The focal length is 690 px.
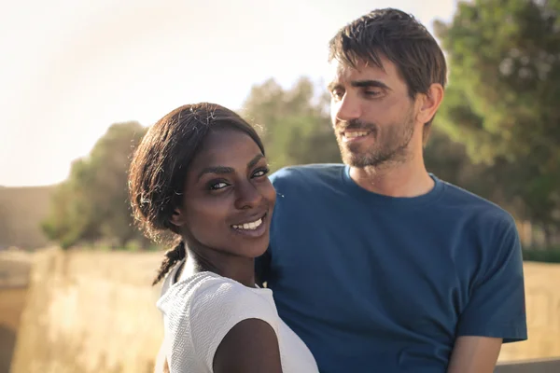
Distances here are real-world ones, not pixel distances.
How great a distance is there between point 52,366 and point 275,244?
32364 mm

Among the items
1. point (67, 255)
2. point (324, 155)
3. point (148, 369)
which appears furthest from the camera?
point (67, 255)

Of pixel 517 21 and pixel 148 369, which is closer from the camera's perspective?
pixel 517 21

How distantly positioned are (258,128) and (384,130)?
687 millimetres

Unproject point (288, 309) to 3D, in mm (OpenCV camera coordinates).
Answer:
(31, 434, 2432)

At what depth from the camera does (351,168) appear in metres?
2.61

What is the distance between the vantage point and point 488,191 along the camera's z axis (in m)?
19.1

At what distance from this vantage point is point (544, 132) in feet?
36.7

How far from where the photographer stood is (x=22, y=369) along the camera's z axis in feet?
116

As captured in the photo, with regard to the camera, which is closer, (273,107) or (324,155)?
(324,155)

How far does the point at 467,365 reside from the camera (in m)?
2.26

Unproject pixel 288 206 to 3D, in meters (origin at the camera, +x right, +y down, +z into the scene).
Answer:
(0.03, 0.07, 2.53)

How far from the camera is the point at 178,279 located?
1.72 m

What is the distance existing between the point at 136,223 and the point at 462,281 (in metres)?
1.12

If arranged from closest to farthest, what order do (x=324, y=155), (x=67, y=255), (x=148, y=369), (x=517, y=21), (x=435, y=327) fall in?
(x=435, y=327)
(x=517, y=21)
(x=148, y=369)
(x=324, y=155)
(x=67, y=255)

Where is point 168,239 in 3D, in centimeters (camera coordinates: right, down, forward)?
(-32, 15, 199)

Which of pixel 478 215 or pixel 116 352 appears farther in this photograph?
pixel 116 352

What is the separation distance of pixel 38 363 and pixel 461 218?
3428cm

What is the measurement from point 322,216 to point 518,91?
984 cm

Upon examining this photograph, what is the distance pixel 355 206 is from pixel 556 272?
789 centimetres

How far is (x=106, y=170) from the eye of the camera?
3244 centimetres

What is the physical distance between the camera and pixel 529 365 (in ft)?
8.81

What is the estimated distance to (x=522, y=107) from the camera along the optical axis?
36.6 feet
